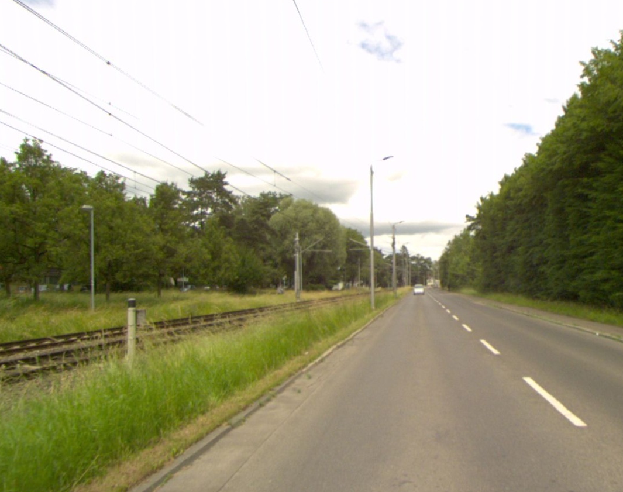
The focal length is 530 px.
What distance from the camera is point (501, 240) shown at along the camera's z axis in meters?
48.1

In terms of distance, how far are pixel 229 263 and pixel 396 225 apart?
63.5 ft

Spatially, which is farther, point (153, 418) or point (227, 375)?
point (227, 375)

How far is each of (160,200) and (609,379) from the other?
143 feet

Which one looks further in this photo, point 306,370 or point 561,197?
point 561,197

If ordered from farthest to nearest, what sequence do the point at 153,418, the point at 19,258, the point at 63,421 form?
1. the point at 19,258
2. the point at 153,418
3. the point at 63,421

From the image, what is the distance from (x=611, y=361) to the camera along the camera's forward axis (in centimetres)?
994

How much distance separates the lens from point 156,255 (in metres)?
42.6

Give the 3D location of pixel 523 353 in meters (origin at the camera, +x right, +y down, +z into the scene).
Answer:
(4.95, 2.48, 11.50)

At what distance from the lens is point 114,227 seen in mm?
41707

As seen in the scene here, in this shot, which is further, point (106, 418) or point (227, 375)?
point (227, 375)

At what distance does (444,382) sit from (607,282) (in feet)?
65.6

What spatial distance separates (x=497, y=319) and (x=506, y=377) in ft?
49.9

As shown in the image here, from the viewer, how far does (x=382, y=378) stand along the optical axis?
9.41m

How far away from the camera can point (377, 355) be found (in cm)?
1269

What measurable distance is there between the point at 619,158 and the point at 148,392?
24584 millimetres

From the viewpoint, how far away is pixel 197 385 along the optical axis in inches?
291

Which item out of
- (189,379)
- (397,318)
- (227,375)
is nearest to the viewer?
(189,379)

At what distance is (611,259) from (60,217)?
29157 mm

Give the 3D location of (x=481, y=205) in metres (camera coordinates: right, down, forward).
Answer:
(18.83, -4.44, 56.17)

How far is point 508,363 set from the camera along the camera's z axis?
10090mm

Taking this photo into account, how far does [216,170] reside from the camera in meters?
80.8

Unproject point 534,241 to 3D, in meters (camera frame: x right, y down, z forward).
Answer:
(17.02, -0.34, 38.03)
